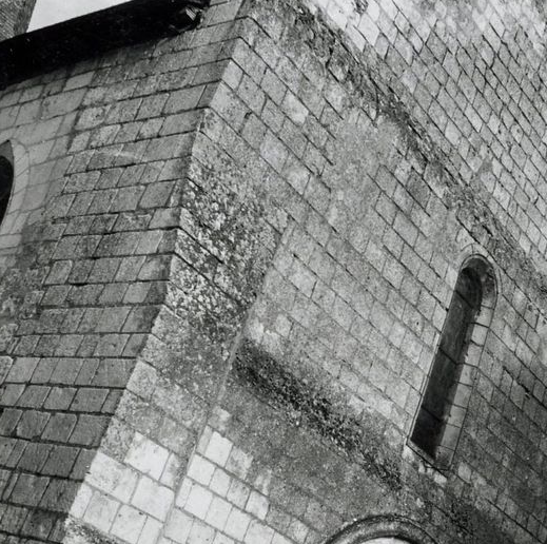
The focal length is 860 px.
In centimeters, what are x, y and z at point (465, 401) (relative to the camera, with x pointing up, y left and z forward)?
(-108, -161, 714)

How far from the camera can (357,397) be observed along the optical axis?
245 inches

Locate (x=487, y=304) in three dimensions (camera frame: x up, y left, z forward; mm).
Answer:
(-284, -1893, 7531)

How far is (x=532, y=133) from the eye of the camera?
8.34 meters

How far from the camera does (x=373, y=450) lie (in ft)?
20.5

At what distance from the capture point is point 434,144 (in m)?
7.11

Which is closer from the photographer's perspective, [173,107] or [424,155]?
[173,107]

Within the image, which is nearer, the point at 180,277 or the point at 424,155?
the point at 180,277

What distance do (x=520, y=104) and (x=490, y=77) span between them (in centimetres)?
52

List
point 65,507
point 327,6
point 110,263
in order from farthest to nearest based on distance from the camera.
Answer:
point 327,6, point 110,263, point 65,507

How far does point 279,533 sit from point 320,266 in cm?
184

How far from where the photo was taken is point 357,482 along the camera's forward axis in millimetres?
6073

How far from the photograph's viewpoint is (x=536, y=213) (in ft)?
27.0

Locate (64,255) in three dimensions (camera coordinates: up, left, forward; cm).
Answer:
(10, 135, 564)

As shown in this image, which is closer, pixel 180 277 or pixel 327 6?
pixel 180 277

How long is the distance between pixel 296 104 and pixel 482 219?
230 centimetres

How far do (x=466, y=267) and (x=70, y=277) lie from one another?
3566 millimetres

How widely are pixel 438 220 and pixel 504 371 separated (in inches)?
61.3

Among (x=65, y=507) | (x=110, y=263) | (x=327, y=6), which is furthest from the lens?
(x=327, y=6)

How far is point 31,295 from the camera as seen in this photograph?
5617 mm

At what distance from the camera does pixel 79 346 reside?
508cm

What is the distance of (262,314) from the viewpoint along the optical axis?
563cm

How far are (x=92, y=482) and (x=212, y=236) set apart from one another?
164cm
